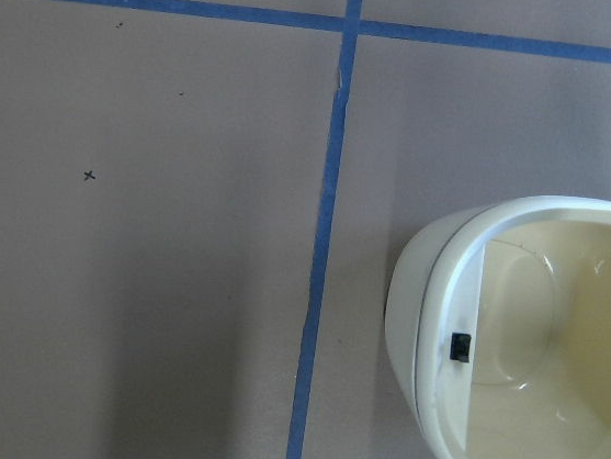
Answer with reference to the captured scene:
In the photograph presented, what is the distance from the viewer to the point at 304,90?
1.136ft

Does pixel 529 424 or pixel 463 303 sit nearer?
pixel 463 303

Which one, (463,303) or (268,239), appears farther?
(268,239)

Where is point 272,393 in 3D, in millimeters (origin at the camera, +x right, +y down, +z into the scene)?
(-23, 112, 348)

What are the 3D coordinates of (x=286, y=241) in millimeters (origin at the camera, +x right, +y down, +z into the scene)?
(-13, 8, 347)

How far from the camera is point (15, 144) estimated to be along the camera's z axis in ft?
1.133

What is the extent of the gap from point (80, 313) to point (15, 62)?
181 millimetres

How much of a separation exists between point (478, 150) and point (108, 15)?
0.891 ft

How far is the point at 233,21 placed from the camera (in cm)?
34.6

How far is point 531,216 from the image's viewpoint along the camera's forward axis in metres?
0.208

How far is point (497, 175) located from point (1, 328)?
0.357 meters

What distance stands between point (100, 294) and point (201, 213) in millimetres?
90

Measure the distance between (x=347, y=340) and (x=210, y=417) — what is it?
10.8cm

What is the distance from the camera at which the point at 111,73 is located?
1.133 feet

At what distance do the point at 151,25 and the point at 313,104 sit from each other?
4.90 inches

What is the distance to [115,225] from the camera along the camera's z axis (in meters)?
0.346

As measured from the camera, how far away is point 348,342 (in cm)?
34.8

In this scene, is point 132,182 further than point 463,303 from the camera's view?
Yes

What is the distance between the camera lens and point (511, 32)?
34.7cm

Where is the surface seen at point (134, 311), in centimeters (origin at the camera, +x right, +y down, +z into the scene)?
(-11.8, 5.6, 34.7)

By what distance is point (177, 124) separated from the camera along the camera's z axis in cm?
34.6
